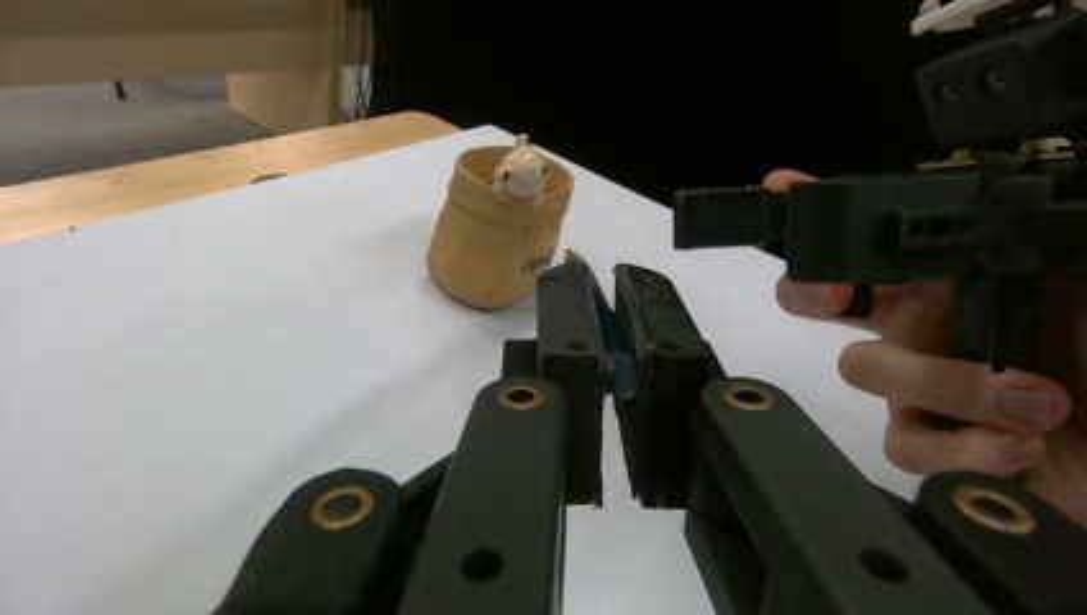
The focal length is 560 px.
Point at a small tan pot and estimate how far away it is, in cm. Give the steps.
Location: (498, 231)
Edges: (441, 209), (555, 247)
Span in pixels = sqrt((555 - 441)**2 + (247 - 209)**2) = 120 px
True span ~ 7.2 cm
Depth = focal length * true span / span in pixels = 560 * 7.2 / 120 = 33.6 cm
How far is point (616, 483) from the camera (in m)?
0.263
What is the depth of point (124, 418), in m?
0.229
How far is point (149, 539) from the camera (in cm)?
19.4
